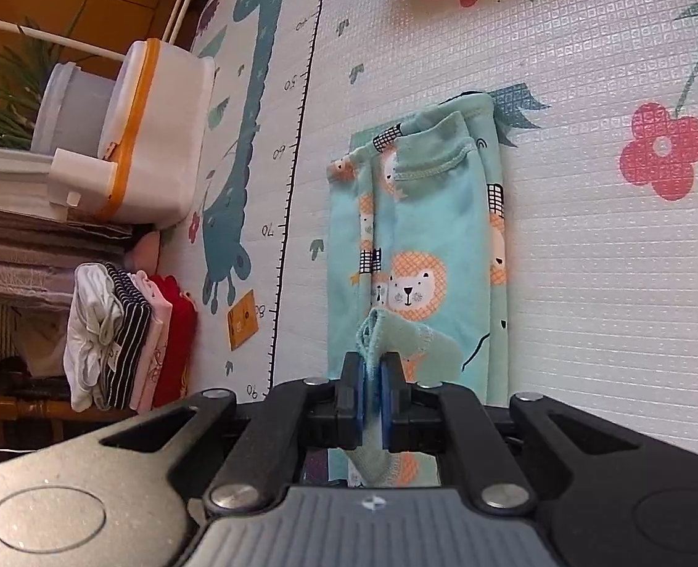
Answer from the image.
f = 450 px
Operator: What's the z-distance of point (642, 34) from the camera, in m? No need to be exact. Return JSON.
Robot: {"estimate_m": 0.22}
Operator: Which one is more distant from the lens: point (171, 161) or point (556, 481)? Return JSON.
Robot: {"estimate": "point (171, 161)"}
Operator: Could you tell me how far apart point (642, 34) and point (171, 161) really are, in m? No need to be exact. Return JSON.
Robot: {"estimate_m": 0.82}
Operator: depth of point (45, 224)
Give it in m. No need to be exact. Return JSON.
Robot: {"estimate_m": 0.83}
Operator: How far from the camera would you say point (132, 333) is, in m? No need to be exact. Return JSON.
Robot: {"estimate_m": 0.65}
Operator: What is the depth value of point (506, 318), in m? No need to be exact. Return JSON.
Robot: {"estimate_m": 0.29}
